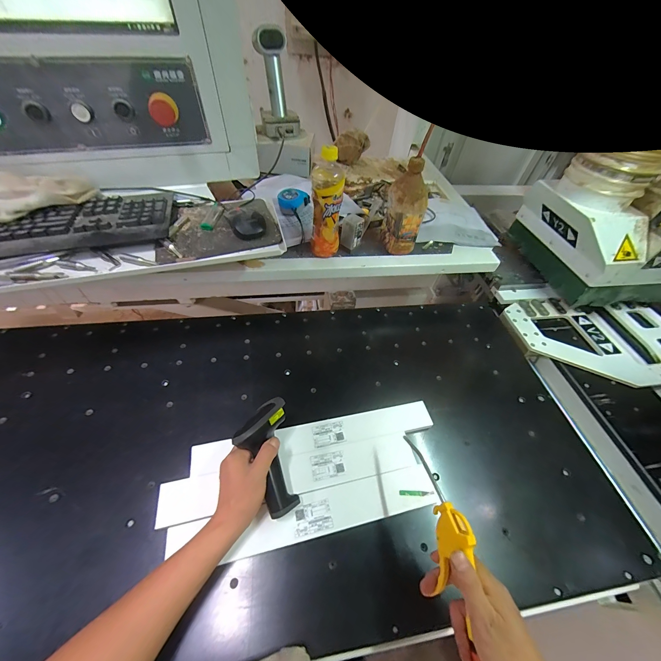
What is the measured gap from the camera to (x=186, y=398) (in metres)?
0.56

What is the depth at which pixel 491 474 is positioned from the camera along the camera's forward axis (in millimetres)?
501

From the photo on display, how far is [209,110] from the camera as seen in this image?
19.83 inches

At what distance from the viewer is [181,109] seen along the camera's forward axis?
491 millimetres

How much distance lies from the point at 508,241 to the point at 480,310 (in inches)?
12.94

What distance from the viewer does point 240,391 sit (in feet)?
1.88

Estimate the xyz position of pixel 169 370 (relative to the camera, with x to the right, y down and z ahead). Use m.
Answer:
(-0.346, 0.087, 0.596)

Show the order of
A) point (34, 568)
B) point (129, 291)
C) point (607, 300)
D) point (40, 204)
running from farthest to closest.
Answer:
1. point (129, 291)
2. point (607, 300)
3. point (40, 204)
4. point (34, 568)

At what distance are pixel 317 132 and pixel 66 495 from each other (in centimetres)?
238.8

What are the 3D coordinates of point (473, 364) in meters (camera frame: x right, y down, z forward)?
(0.337, 0.081, 0.654)

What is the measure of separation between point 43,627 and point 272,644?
0.29 meters

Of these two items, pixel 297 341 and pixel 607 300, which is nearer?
pixel 297 341

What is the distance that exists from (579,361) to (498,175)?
1.23m

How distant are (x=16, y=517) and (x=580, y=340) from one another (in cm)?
119.4

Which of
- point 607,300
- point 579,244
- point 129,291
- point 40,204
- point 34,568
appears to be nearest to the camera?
point 34,568

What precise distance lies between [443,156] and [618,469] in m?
1.37

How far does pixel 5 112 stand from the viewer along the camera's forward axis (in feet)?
1.44

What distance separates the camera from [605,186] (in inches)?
23.61

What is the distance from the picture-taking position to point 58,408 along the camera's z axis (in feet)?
1.77

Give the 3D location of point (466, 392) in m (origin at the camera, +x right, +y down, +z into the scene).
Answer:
(0.297, 0.136, 0.607)

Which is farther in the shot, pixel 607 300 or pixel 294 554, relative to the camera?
pixel 607 300

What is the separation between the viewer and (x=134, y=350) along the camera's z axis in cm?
62.3
